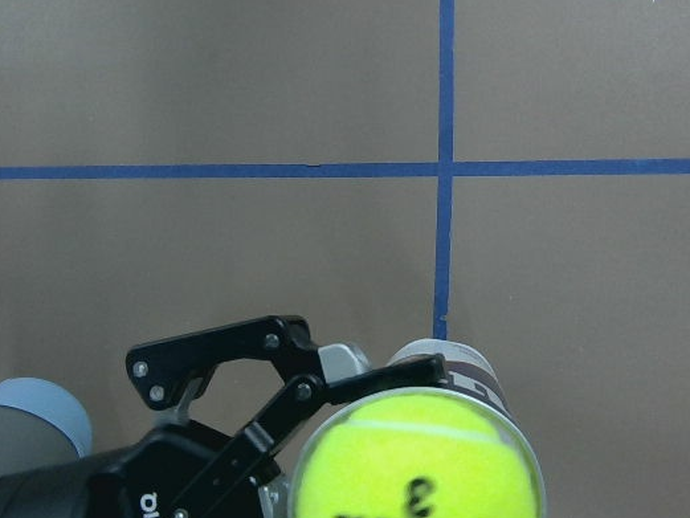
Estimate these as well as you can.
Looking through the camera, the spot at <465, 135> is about 16.9 inches away.
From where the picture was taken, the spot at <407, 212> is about 17.2 inches away.
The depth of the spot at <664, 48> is 15.8 inches.
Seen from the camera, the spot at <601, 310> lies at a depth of 15.9 inches.
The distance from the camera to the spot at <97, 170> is 19.4 inches.
